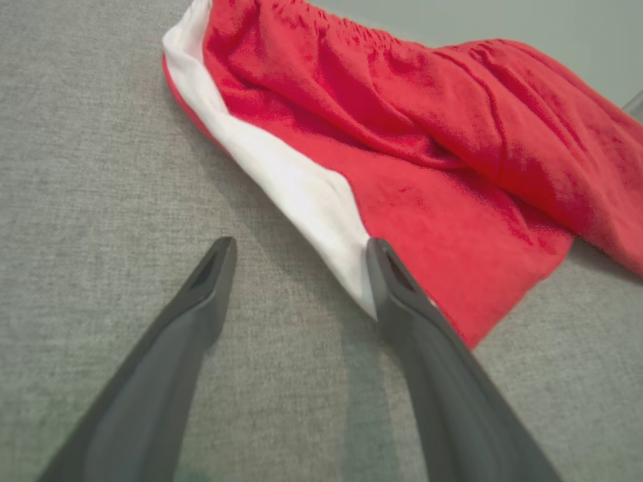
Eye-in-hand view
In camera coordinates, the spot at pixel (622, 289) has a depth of 0.173 metres.
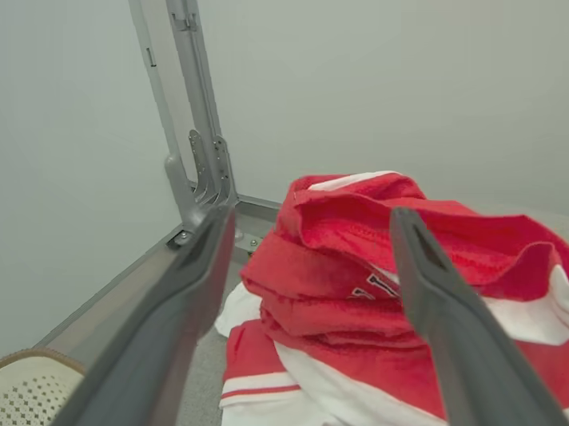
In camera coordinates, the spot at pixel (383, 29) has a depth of 0.617 metres.
